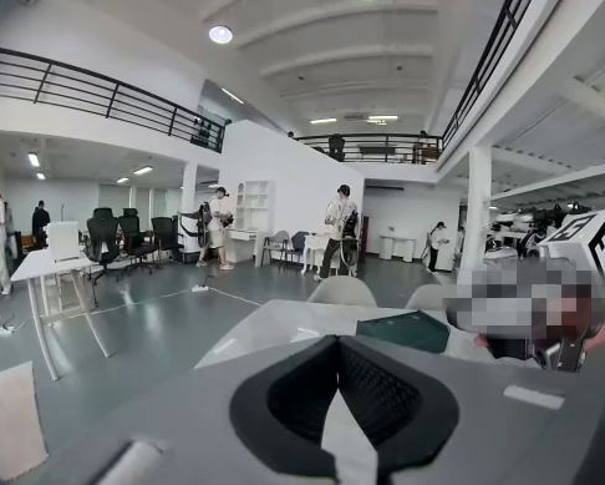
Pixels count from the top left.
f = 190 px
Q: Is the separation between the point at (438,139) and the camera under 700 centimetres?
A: Yep.
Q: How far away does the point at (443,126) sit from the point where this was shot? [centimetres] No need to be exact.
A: 535 centimetres.
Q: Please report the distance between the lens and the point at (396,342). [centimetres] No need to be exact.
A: 40 centimetres.
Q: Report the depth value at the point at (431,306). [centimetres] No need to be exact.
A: 83 centimetres.
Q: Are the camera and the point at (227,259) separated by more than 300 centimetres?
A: Yep.
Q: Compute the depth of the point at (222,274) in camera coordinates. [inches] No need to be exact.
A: 137 inches.
